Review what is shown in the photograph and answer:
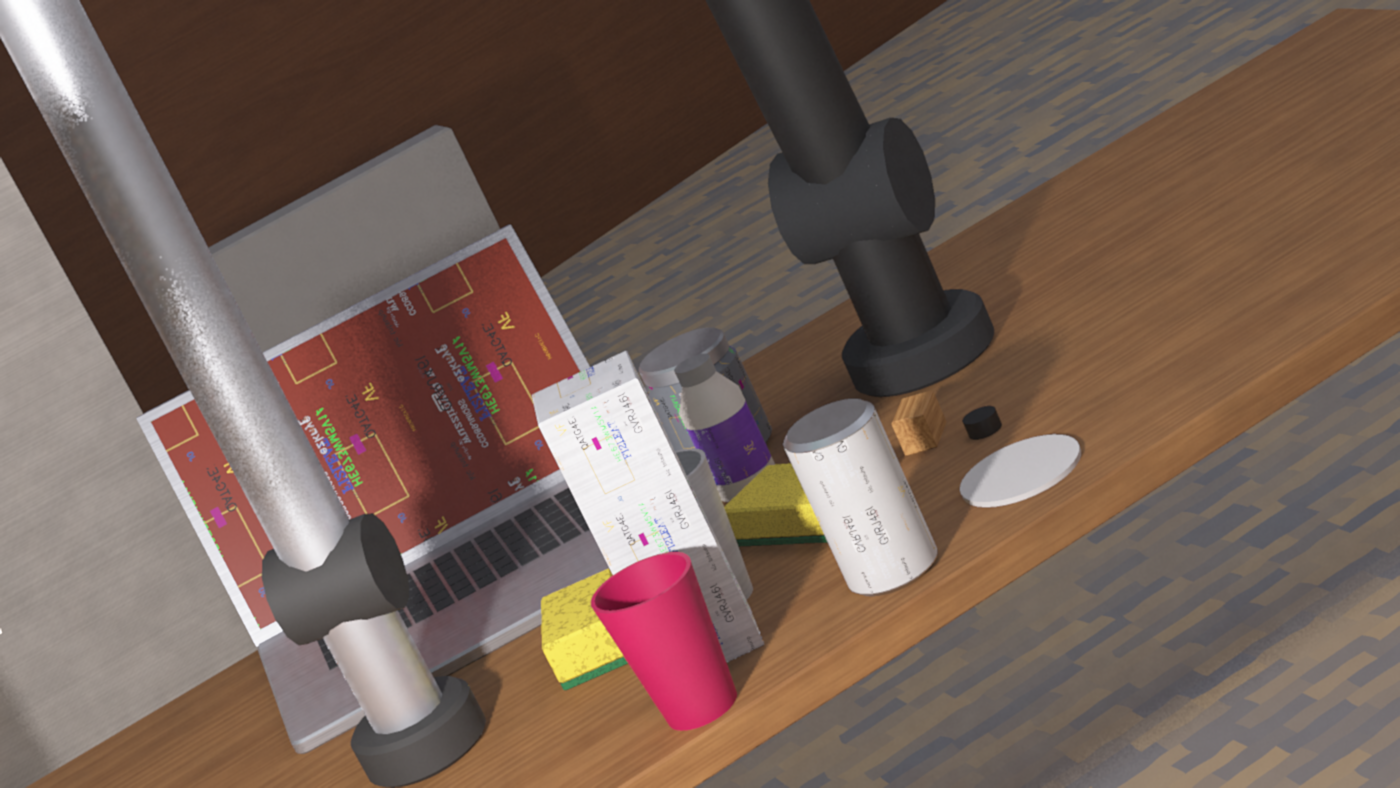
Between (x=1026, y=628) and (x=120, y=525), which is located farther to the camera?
(x=120, y=525)

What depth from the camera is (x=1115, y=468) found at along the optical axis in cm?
170.4

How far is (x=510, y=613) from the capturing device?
1.90 m

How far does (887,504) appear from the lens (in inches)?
65.14

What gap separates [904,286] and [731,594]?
1.324 ft

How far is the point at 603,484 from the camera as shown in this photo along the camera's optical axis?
1.64 metres

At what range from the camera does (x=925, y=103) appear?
16.704ft

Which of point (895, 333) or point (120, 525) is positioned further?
point (120, 525)

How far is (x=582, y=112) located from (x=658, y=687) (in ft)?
12.05

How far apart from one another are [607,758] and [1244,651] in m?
1.19

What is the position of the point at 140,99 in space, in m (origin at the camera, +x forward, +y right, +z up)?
(4.597, -1.037, 0.546)

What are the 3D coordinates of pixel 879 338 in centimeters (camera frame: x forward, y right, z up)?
(200.3, 14.5, 4.5)

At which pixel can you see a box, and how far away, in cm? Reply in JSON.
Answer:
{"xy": [638, 487], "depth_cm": 164.2}

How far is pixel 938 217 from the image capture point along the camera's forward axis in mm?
4387

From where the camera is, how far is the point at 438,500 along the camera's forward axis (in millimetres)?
2100

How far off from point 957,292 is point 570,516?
36.8 cm

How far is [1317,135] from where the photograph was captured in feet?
6.97

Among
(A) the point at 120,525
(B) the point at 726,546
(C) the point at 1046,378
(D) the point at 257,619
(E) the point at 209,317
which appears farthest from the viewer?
(A) the point at 120,525

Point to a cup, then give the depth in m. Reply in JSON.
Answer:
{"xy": [668, 638], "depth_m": 1.589}
